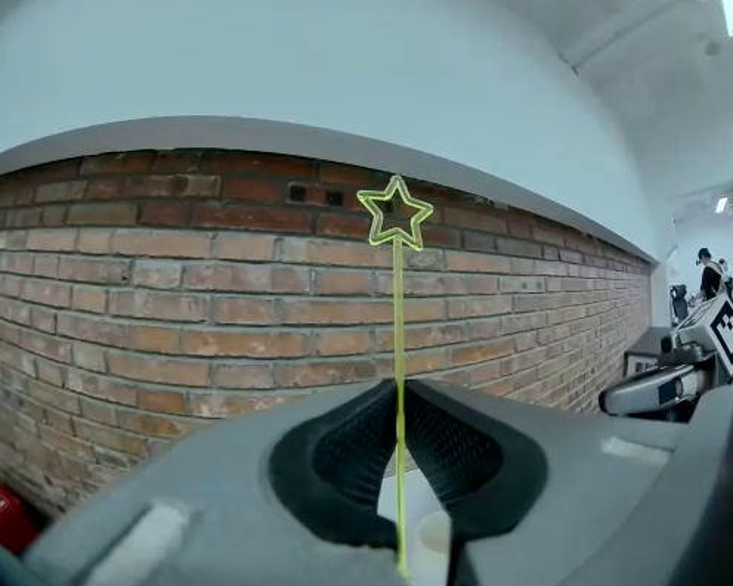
For the log: distance between the spot at x=399, y=68 and the spot at x=476, y=139? Give it in cm. Use a full sentence. Measured point to point, the spot at x=399, y=68 and the spot at x=476, y=139 are 21.8 centimeters apart.
Range to the spot at x=399, y=68? Give it in cm. Use a full sentence. The spot at x=399, y=68 has a depth from the camera of 31.9 centimeters.
Of the two, the spot at x=590, y=267 and the spot at x=407, y=477, which is closest to the camera? Use a full sentence. The nearer to the camera, of the spot at x=590, y=267 and the spot at x=407, y=477, is the spot at x=407, y=477.
So is the spot at x=488, y=155 further from the camera than 20 centimeters, would you say? yes
Tell me how far into the scene the spot at x=300, y=349 sits, measured from the camera. Give it in cm. Use a full sentence. The estimated depth of the spot at x=300, y=349 from the camera is 40.7 centimeters.
Estimate depth: the spot at x=408, y=129. Give it in cm. Use a full sentence. The camera sees the spot at x=408, y=129 at a depth of 32.0 centimeters.
Distance between the spot at x=408, y=129 and the spot at x=590, y=267 please
Give it in cm. Use a full sentence. The straight-line distance between the spot at x=408, y=129 and the spot at x=590, y=267 is 103.8 centimeters.
How long would a straight line from the spot at x=407, y=477 to the spot at x=300, y=349 be? Give it in cm. Use a full sentence. From the spot at x=407, y=477 to the spot at x=300, y=349 it is 38.3 centimeters.
